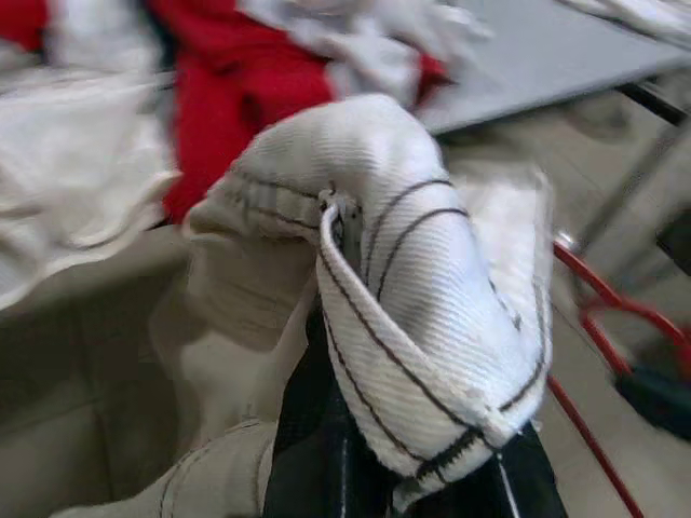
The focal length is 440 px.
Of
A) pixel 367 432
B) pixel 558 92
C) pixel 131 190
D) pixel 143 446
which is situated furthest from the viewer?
pixel 143 446

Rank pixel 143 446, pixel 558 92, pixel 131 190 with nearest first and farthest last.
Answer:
pixel 131 190 < pixel 558 92 < pixel 143 446

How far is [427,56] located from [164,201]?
0.267 m

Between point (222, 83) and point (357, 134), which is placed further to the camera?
point (222, 83)

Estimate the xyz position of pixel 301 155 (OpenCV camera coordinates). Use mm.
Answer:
(-8, -21, 86)

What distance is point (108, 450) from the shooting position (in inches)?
33.98

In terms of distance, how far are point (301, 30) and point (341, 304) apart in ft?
1.136

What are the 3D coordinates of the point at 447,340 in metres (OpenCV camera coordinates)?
(0.013, 0.010, 0.056)

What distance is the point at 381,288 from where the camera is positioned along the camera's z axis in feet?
0.204

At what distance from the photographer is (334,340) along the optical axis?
0.200 ft

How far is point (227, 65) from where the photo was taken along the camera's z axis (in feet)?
1.118

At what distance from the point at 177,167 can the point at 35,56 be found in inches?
5.34

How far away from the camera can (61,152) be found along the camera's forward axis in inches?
11.16

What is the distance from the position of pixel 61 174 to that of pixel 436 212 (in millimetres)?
288

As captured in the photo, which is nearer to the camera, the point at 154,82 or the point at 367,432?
the point at 367,432

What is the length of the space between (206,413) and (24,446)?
0.335m

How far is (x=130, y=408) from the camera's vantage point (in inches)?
35.71

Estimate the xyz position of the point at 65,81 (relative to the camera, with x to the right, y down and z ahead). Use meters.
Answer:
(-0.212, -0.139, 0.336)

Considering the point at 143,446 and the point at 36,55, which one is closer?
the point at 36,55

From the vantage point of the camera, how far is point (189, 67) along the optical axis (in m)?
0.349

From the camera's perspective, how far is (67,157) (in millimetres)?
283

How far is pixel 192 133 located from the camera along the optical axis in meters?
0.329

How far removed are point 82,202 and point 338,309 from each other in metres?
0.271
